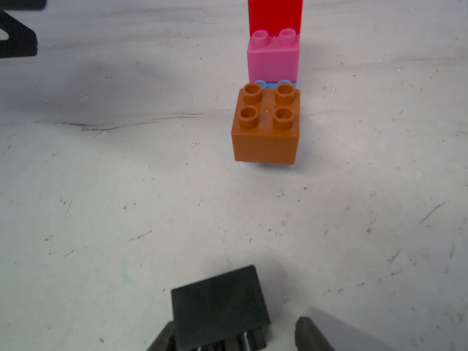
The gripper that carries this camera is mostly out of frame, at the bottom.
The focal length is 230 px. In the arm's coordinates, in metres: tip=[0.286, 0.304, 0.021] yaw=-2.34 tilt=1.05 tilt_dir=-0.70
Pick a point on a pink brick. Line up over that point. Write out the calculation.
Pink brick: pixel (274, 53)
Spot straight below the gripper: (238, 332)
Gap right in the picture: about 0.024 m
Gap up in the picture: about 0.133 m
Picture right, in the arm's axes = (cos(yaw), sin(yaw)) = (cos(-2.34), sin(-2.34)) = (-0.696, -0.718)
Picture up, in the arm's axes = (-sin(yaw), cos(yaw)) = (0.718, -0.696)
Move = gap right * picture right + gap up * picture up = 0.024 * (-0.696, -0.718) + 0.133 * (0.718, -0.696) = (0.079, -0.110) m
New position = tip + move = (0.286, 0.304) + (0.079, -0.110) = (0.365, 0.194) m
Length of the move = sqrt(0.079^2 + (-0.110)^2) = 0.135 m
Lined up before moving (within 0.02 m)? 0.135 >= 0.02, so no
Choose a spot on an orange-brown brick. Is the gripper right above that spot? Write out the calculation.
Orange-brown brick: pixel (267, 114)
Spot straight below the gripper: (238, 332)
Gap right in the picture: about 0.018 m
Gap up in the picture: about 0.082 m
Picture right, in the arm's axes = (cos(yaw), sin(yaw)) = (cos(-2.34), sin(-2.34)) = (-0.696, -0.718)
Picture up, in the arm's axes = (-sin(yaw), cos(yaw)) = (0.718, -0.696)
Move = gap right * picture right + gap up * picture up = 0.018 * (-0.696, -0.718) + 0.082 * (0.718, -0.696) = (0.046, -0.070) m
New position = tip + move = (0.286, 0.304) + (0.046, -0.070) = (0.332, 0.234) m
Length of the move = sqrt(0.046^2 + (-0.070)^2) = 0.084 m
Lined up (within 0.02 m)? 0.084 >= 0.02, so no
